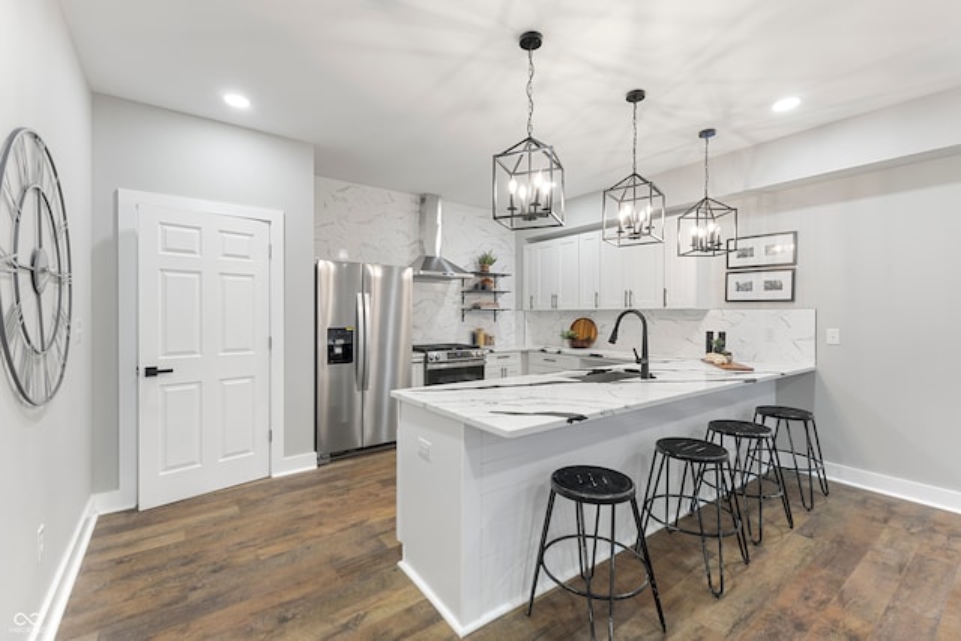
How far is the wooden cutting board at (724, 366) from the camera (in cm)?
321.9
